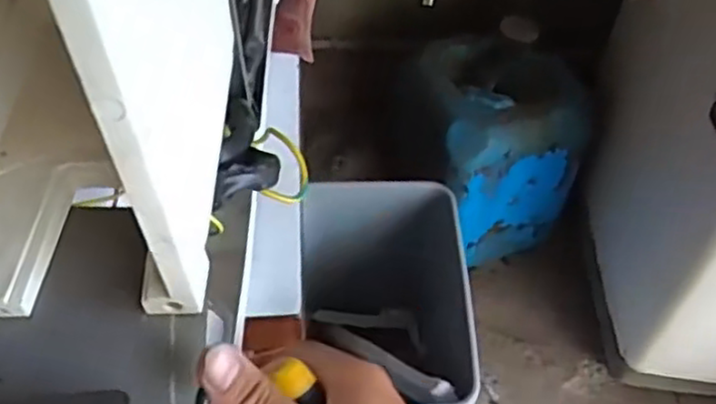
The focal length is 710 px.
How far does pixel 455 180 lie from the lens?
1.120 metres

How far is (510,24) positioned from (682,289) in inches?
21.29

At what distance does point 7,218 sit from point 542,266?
1110 mm

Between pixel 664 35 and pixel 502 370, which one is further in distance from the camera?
pixel 502 370

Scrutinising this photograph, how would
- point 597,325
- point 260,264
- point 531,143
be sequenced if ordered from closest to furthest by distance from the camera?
point 260,264 < point 531,143 < point 597,325

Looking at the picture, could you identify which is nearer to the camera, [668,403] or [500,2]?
[668,403]

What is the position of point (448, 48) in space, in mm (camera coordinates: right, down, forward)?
(150, -253, 1165)

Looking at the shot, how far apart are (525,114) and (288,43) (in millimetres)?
557

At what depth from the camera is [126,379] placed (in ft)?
0.971

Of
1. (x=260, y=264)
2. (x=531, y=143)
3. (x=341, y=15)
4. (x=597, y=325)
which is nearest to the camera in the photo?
(x=260, y=264)

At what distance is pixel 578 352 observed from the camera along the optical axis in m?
1.227

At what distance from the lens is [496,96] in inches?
42.97

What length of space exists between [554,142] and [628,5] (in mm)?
261

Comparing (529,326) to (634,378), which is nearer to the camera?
(634,378)

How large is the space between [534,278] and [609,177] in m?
0.238

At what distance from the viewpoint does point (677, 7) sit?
0.968 m

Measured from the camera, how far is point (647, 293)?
3.479 ft

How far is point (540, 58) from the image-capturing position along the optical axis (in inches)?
44.56

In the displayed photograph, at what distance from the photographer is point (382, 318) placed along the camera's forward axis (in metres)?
1.177

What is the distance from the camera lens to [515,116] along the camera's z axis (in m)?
1.078

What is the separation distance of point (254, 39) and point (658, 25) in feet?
2.378

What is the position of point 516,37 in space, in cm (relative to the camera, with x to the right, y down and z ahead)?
(26.8, -27.7, 118.8)

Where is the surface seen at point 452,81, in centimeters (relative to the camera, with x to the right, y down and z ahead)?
(14.7, -18.8, 110.0)
